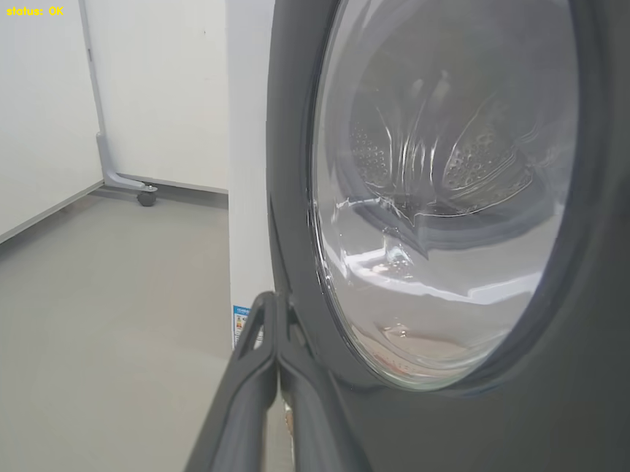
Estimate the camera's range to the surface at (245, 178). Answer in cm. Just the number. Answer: 50.1
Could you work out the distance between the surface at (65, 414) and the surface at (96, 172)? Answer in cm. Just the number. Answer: 87.1
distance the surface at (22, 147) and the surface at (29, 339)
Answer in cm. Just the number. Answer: 51.8
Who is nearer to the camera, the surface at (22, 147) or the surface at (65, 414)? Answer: surface at (65, 414)
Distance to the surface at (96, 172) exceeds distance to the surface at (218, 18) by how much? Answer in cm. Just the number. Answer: 17.8
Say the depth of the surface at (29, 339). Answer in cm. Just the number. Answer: 63.3
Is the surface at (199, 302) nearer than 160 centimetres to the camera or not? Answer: Yes
